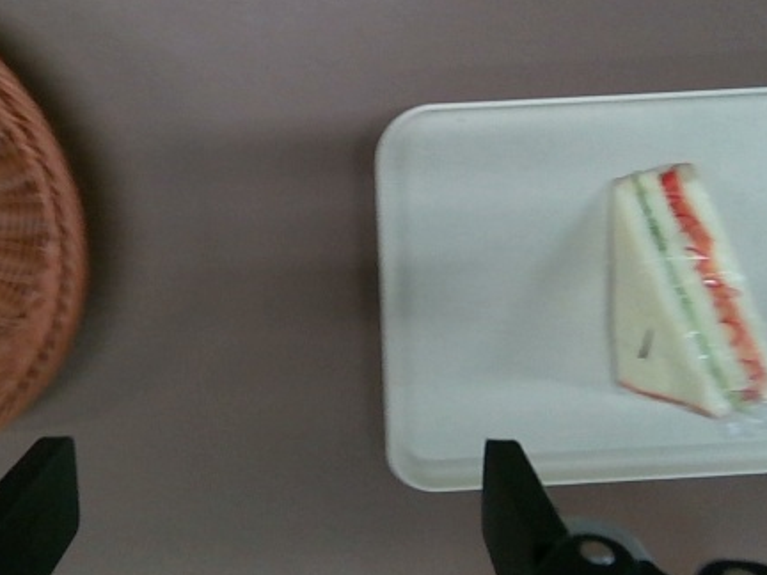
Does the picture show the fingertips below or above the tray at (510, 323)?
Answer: below
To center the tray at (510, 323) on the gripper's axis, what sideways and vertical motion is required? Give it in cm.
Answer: 12.7 cm right, 5.9 cm down
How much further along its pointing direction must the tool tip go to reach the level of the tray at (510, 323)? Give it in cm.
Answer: 27.9 cm
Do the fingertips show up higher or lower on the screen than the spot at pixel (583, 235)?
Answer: lower
